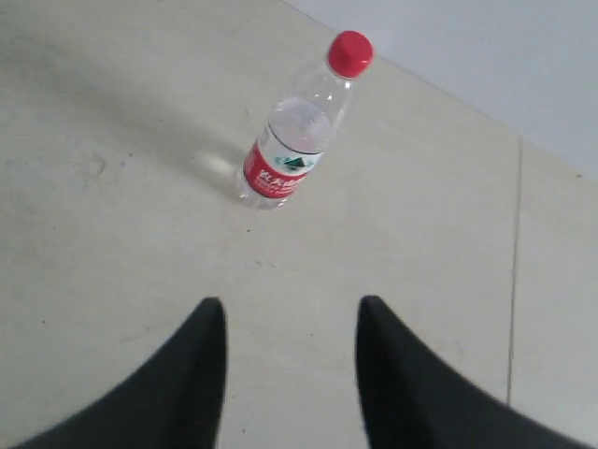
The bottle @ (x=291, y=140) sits 413 millimeters from the camera.
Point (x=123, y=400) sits 73 millimeters from the camera.
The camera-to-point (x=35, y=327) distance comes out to 391 millimeters.
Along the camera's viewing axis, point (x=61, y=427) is 65 millimeters out.
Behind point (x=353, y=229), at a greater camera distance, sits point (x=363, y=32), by 120 millimeters.
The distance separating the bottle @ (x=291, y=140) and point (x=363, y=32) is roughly 343 millimeters.
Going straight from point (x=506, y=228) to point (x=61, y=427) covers 671 millimeters.
